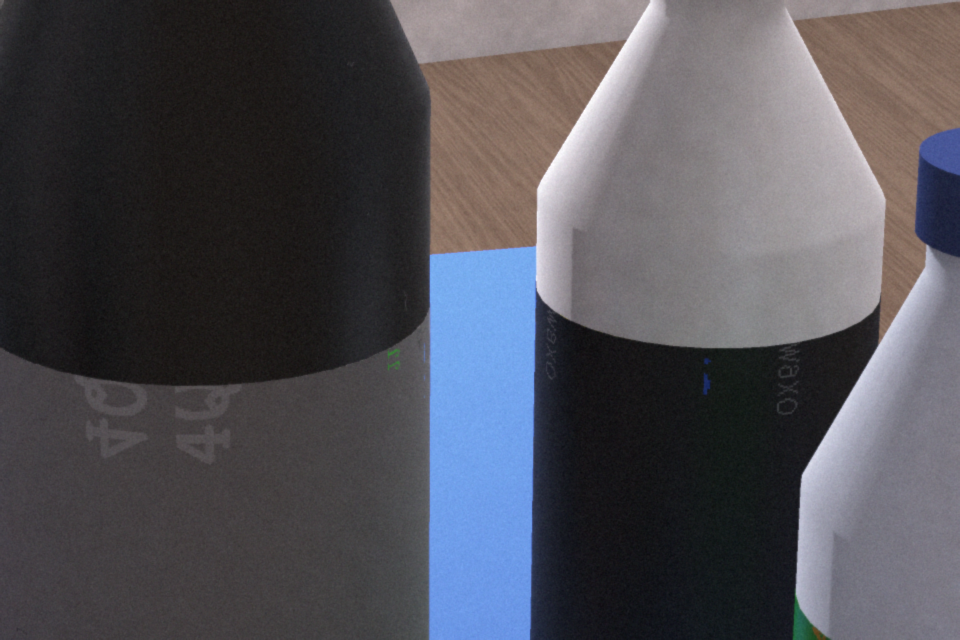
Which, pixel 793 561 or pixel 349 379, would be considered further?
pixel 793 561

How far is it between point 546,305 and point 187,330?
0.150m

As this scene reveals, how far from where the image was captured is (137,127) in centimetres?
52.2

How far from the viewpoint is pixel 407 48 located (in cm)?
55.2

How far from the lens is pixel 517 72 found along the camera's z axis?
12.586 ft

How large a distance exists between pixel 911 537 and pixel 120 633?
129 mm

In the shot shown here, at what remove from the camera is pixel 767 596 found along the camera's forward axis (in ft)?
2.188

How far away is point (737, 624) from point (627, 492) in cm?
3.5

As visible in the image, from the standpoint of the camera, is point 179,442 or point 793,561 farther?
point 793,561

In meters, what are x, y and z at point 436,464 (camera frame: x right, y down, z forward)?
(-0.011, 0.038, 0.887)

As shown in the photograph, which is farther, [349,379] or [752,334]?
[752,334]

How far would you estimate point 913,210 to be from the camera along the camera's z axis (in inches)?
133.73

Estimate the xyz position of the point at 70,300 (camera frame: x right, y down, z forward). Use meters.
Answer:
(-0.064, -0.003, 0.534)

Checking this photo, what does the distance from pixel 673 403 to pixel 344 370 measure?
0.124 meters

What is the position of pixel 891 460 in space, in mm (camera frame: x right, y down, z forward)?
(64, 22, 526)

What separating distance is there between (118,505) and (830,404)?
0.172m

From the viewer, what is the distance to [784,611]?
0.670 meters

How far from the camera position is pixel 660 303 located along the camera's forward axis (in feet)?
2.118

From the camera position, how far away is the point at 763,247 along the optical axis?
64.1 cm

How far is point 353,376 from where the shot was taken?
0.544 meters

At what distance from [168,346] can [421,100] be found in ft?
0.192
